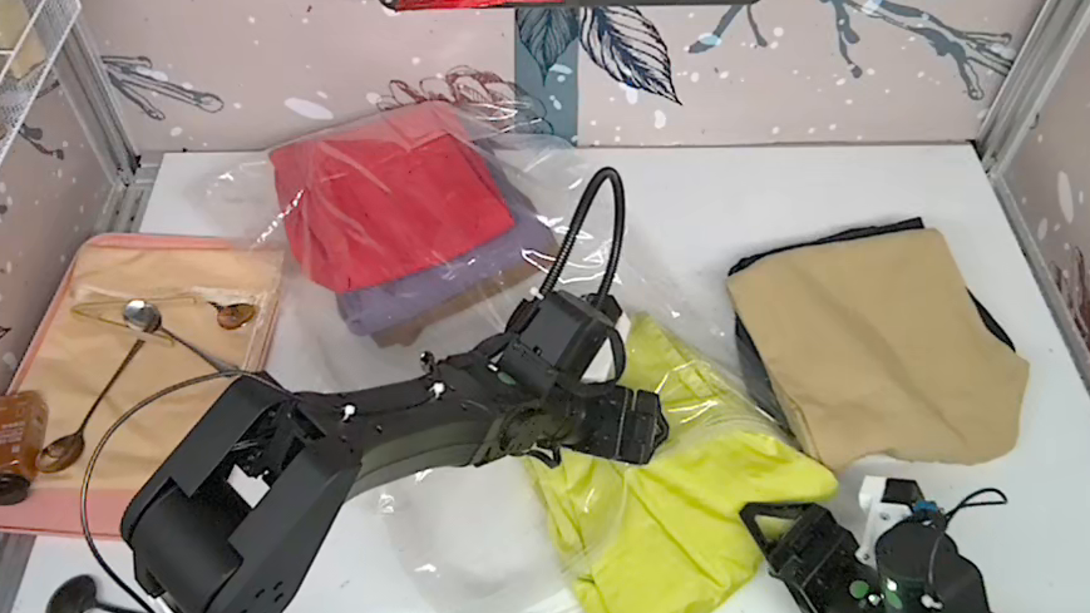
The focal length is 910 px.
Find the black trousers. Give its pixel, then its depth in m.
(997, 327), 0.989 m
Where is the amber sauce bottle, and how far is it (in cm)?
(18, 421), 93.2 cm
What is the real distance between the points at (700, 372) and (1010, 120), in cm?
61.2
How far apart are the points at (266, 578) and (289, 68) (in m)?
0.795
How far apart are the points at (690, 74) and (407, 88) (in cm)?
37.7
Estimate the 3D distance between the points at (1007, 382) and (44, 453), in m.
0.988
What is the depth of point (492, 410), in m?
0.657
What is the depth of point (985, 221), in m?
1.195
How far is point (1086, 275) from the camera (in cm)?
108.5
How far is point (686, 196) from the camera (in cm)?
123.5
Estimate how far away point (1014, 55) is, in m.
1.168
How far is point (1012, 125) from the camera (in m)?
1.210
